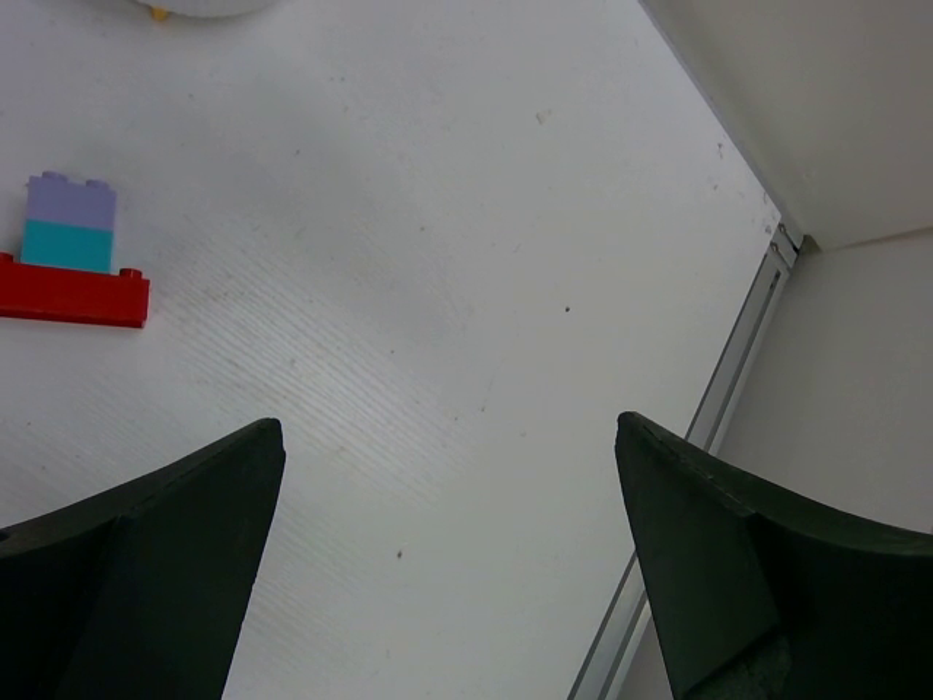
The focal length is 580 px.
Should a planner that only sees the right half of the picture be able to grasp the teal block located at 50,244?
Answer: no
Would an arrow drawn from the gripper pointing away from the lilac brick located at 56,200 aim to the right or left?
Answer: right
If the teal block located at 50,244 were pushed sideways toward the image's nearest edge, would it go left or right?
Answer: left
